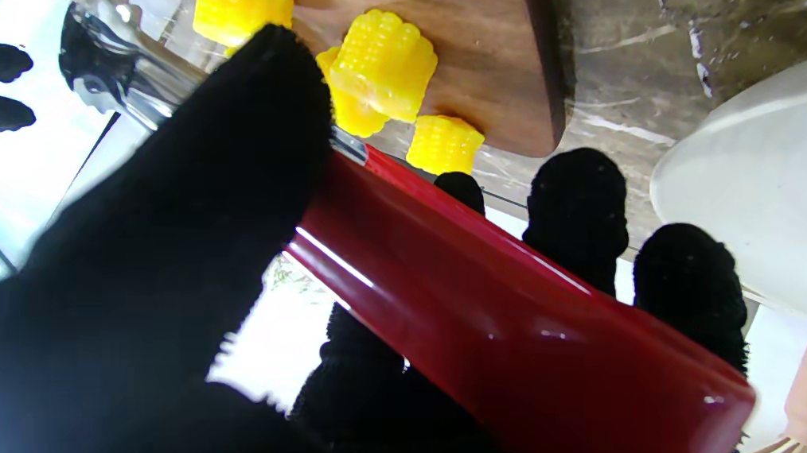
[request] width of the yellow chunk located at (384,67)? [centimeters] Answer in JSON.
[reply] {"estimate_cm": 4.4}
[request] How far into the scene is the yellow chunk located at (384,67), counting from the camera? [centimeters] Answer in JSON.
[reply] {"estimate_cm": 19.6}
